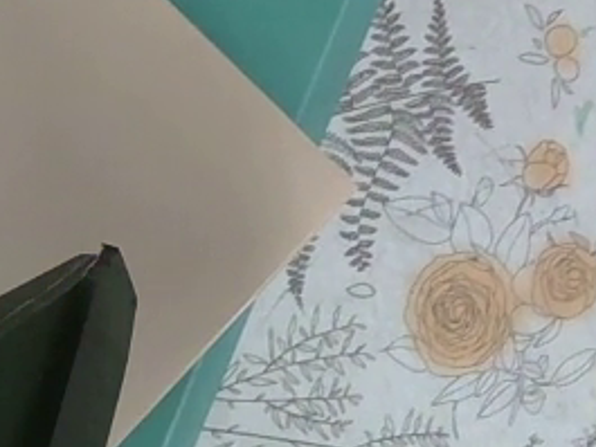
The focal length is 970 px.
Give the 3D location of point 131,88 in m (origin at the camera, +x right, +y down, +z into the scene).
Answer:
(-0.042, -0.035, 0.255)

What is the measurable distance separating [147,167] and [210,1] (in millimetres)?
53

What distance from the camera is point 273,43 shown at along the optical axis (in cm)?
27.8

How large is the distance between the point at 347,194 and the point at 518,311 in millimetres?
93

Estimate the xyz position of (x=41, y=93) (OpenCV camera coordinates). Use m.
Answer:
(-0.064, -0.033, 0.252)

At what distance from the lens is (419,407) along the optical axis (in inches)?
12.38

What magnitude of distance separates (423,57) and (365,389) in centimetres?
10.7

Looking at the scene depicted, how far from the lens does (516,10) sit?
0.32 meters

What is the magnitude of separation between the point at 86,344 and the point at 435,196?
0.19 metres

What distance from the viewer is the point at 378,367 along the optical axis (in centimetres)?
31.0

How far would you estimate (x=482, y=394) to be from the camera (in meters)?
0.32

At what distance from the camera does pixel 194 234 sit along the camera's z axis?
0.26 meters

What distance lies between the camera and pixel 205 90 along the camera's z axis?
0.847ft

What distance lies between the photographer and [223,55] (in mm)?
259

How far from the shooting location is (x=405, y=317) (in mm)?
312

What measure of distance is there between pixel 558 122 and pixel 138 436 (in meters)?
0.17

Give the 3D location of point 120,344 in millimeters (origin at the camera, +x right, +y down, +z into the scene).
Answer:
(-26, 18, 151)
